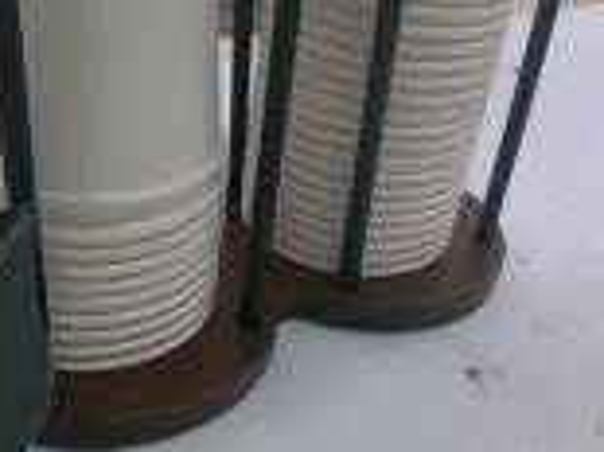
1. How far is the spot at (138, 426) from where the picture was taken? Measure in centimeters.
Approximately 21.6 cm.
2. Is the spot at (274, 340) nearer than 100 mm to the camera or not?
no
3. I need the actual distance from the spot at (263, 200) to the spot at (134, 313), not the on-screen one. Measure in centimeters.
It's about 4.6 cm.
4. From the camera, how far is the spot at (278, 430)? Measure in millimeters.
Around 230 mm.
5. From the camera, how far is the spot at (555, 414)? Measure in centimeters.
Maybe 25.0 cm.
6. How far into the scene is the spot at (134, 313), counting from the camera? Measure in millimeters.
Somewhere near 223 mm.
